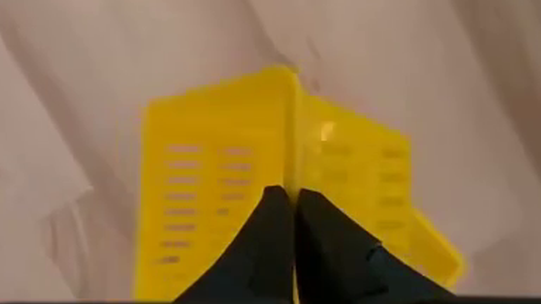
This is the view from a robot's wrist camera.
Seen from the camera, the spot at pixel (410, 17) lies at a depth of 29 centimetres.
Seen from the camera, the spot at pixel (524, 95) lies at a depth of 30 centimetres.
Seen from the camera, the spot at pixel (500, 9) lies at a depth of 29 centimetres.
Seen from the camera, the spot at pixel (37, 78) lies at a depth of 27 centimetres.
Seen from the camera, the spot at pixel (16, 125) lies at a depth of 27 centimetres.
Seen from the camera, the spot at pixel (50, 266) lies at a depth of 28 centimetres.
